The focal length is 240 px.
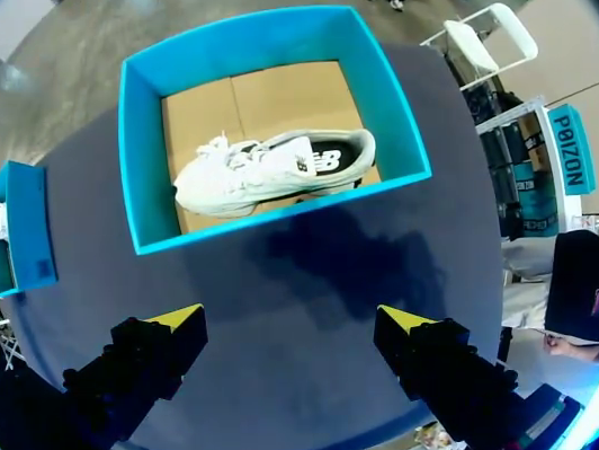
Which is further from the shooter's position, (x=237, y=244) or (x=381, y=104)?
(x=237, y=244)

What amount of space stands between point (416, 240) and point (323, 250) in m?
0.179

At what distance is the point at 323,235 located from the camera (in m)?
0.389

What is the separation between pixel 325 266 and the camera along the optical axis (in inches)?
15.33

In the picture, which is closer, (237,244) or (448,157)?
(237,244)

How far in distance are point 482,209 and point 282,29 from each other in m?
0.539

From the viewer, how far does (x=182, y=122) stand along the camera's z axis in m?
0.361

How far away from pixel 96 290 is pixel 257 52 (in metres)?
0.565

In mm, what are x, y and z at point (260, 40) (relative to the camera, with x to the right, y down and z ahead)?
(-60, -300, 295)

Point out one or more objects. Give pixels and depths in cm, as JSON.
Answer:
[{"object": "box", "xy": [255, 88], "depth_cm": 37.3}]

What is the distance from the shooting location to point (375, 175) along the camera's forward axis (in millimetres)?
395

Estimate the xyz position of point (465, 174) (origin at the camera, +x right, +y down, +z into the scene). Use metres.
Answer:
(0.363, -0.109, 0.417)

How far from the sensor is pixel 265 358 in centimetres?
38.1

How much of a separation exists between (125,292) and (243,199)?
319 millimetres

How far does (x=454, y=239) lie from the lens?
0.413 metres

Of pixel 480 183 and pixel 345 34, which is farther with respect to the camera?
pixel 480 183

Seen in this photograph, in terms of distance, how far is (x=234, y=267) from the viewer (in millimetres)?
376

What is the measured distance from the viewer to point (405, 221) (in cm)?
40.2
